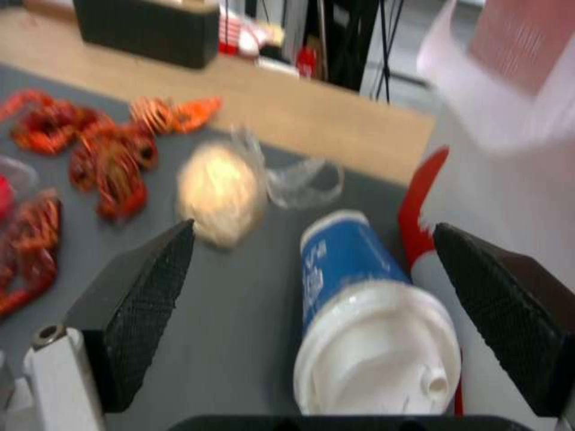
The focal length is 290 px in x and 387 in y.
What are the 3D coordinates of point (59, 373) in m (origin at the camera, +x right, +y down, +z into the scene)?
(-0.049, 0.026, 0.061)

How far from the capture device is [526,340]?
7.6 cm

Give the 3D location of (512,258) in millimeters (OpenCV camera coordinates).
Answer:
(70, 10, 90)

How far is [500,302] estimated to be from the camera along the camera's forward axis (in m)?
0.085

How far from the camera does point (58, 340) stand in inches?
2.60

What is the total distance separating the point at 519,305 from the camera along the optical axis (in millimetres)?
78

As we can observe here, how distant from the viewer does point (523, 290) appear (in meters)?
0.079

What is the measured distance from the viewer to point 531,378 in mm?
75

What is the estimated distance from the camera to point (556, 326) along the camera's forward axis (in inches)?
2.70

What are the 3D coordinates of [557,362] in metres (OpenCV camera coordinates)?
(0.064, 0.027, 0.068)

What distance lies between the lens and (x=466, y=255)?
0.330 feet

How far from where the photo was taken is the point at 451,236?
0.109m
